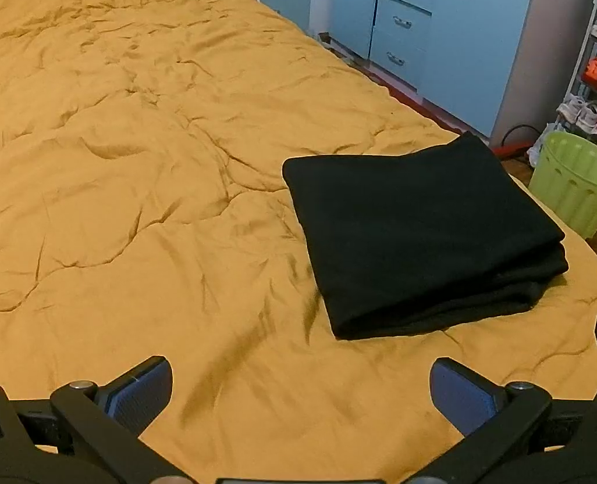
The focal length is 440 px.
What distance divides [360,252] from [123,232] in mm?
215

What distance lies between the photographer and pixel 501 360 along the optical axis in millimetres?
272

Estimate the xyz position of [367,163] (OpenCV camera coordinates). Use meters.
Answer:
(0.064, -0.074, 0.404)

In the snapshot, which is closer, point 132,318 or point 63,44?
point 132,318

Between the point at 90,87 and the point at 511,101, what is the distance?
131.5 cm

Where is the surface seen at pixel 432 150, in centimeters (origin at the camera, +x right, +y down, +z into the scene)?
(13.2, -9.2, 41.7)

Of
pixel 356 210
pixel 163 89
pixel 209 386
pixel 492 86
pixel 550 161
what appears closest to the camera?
pixel 209 386

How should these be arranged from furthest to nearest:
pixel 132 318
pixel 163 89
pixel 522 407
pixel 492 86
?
pixel 492 86 → pixel 163 89 → pixel 132 318 → pixel 522 407

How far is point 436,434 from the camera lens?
237mm

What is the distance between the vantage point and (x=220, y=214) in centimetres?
39.6

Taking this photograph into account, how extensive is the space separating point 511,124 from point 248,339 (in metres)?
1.500

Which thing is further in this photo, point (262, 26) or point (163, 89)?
point (262, 26)

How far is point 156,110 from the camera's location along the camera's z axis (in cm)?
56.9

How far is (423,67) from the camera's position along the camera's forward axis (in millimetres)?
1604

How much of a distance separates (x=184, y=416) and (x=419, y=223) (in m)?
0.223

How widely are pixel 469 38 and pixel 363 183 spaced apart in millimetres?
1290

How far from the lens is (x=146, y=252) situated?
36.0 cm

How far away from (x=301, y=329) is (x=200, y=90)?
46.8 centimetres

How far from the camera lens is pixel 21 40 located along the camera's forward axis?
0.908 meters

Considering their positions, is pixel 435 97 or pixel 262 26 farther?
pixel 435 97

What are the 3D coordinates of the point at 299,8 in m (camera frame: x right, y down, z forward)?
(0.002, -0.941, 1.595)

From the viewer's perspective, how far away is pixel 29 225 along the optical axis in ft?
1.320

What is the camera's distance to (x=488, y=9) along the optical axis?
47.86 inches
